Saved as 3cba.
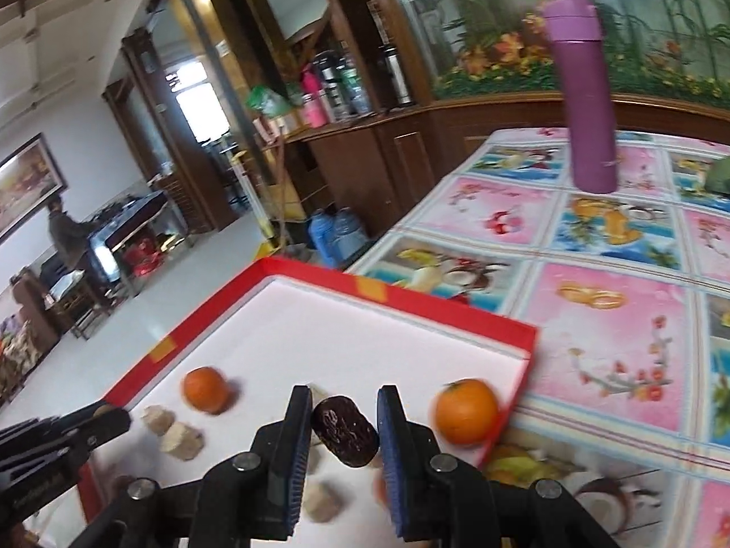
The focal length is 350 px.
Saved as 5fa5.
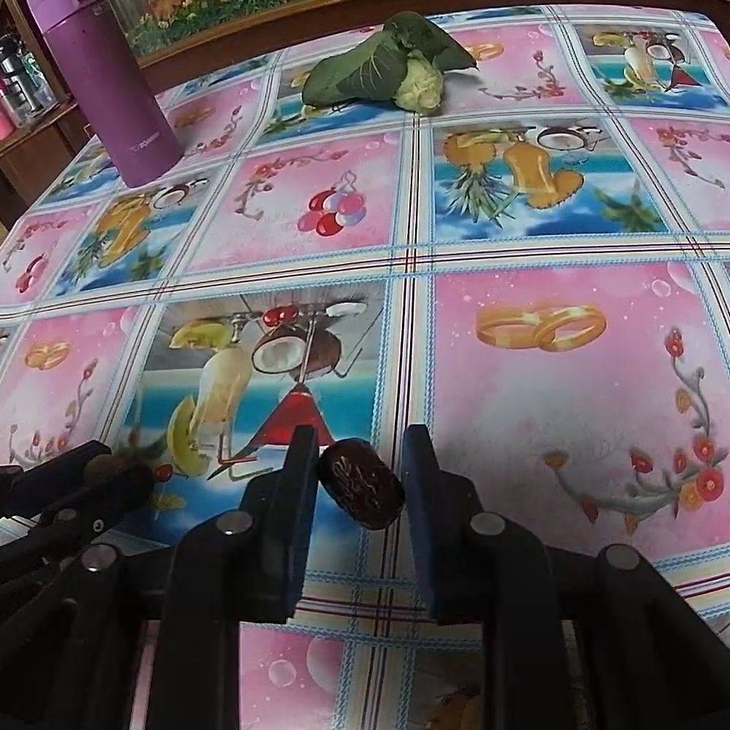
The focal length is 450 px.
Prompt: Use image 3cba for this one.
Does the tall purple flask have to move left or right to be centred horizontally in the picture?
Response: Left.

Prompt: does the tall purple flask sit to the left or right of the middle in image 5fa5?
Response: Left.

